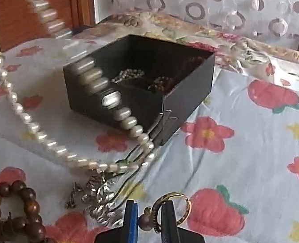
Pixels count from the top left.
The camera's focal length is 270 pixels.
- Am I right that pixel [269, 129] is closer to the camera than the strawberry-print cloth at [284, 198], or not?
- no
- I need to know which is nearer the camera, pixel [283, 240] or pixel [213, 169].
- pixel [283, 240]
- depth from camera for pixel [145, 25]
- 51.1 in
- Please tell me the depth of pixel [288, 173] as seen from the camera.
- 9.2 in
- Is pixel [259, 240] nearer to the camera than pixel [132, 8], or the other way round?
- pixel [259, 240]
- What's the as-the-crow-flies distance from the strawberry-print cloth at [284, 198] to pixel [213, 169]?
- 2.8 in
- Distance, pixel [132, 8] to pixel [269, 129]?
- 84.8 in
